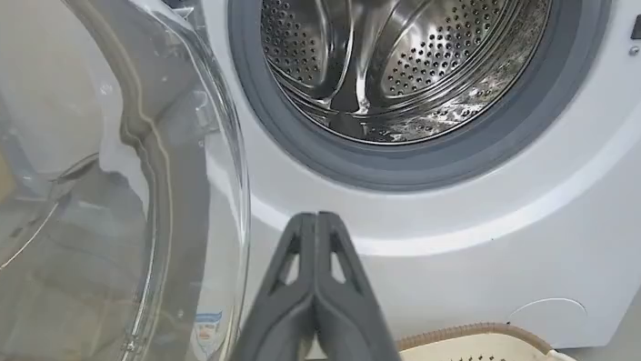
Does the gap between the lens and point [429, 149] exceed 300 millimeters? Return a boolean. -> true
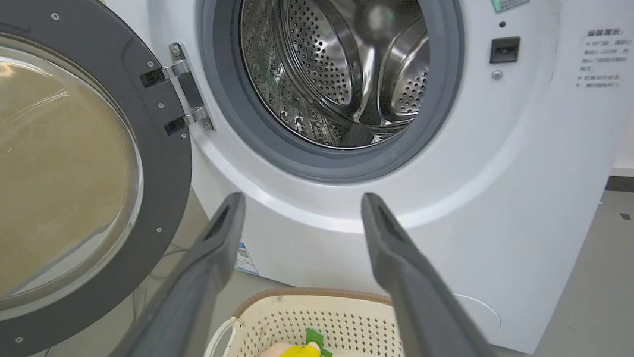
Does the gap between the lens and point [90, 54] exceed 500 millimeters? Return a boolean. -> false
